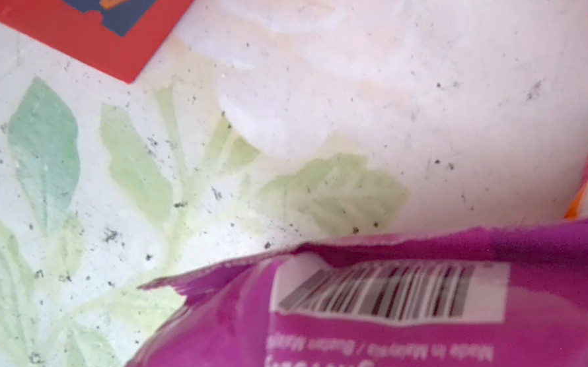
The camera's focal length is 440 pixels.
depth to the spot at column 476, row 66 ... 14.9 cm
the spot at column 156, row 115 depth estimate ... 18.9 cm
est. distance the spot at column 475, row 22 to the spot at column 162, row 270 ... 14.0 cm
